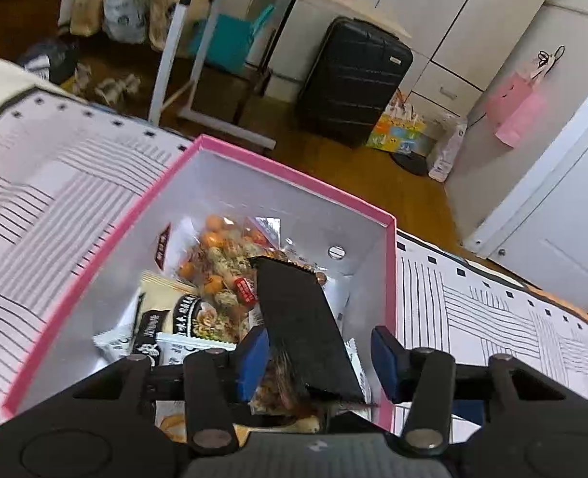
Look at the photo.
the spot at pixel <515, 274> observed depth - 143.5 cm
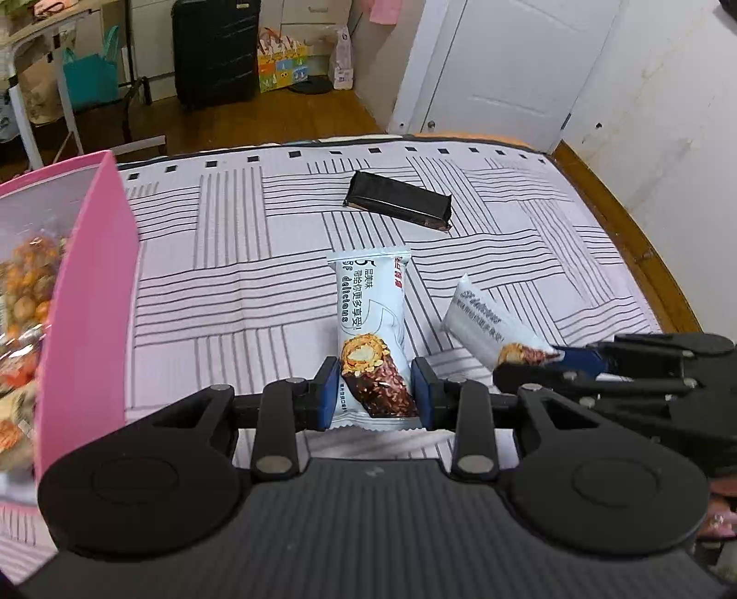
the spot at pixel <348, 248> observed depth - 33.6 cm
